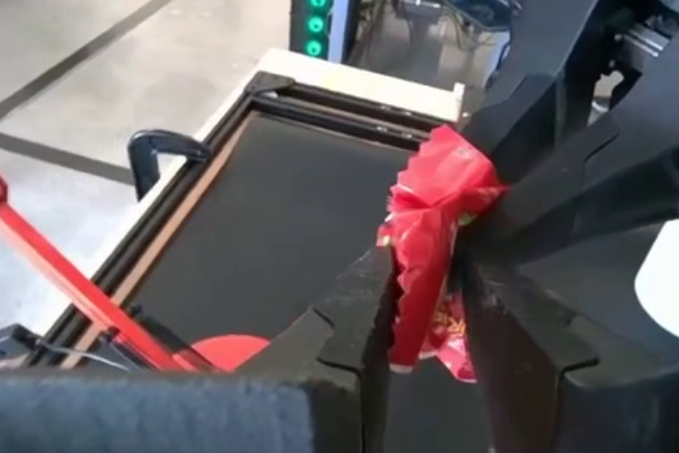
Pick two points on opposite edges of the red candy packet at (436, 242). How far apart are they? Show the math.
Physical span ≈ 4.9 cm
Edge pixels: (418, 358), (454, 131)
Span in the image = √((454 - 418)² + (358 - 131)²) = 230 px
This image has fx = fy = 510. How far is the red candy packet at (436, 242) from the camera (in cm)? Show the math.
Depth = focal length × physical span / span in the image = 510 × 4.9 / 230 = 10.9 cm
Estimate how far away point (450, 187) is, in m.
0.108
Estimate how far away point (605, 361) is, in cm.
6.0
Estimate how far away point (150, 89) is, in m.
2.166
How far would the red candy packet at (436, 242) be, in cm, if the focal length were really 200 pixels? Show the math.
Depth = focal length × physical span / span in the image = 200 × 4.9 / 230 = 4.3 cm
